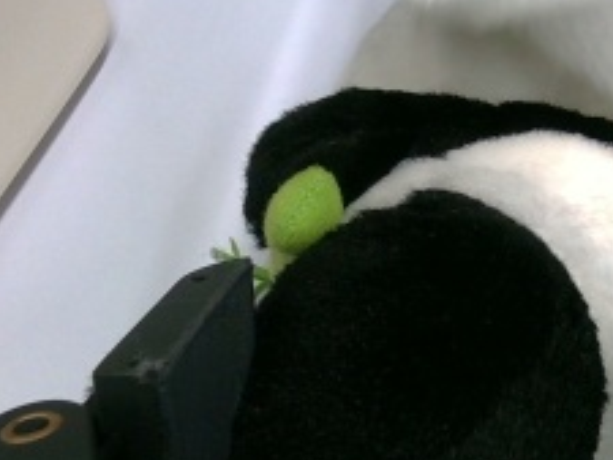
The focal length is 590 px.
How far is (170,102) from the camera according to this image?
0.303 m

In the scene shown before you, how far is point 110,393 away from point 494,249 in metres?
0.054

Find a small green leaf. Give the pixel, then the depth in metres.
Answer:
[306,210], 0.095 metres

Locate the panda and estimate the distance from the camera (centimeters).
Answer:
(434, 382), 8.0 centimeters

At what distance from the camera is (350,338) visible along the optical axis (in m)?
0.085

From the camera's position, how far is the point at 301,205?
0.095 meters

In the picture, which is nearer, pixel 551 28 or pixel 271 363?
pixel 271 363

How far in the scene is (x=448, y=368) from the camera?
0.080 m

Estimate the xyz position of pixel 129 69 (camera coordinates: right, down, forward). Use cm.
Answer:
(-8.6, -7.9, 31.5)

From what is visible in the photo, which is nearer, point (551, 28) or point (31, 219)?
point (551, 28)

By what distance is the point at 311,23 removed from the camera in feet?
1.054

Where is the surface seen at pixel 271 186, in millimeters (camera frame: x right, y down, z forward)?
(-6, -7, 104)

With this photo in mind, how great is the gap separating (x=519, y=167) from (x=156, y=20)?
0.914 ft

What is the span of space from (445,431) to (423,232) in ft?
0.096

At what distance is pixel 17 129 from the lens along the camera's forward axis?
0.886 ft

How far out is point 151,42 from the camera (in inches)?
12.70

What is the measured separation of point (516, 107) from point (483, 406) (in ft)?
0.189

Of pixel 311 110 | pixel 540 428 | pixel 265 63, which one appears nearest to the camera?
pixel 540 428

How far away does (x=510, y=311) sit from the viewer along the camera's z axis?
81 millimetres
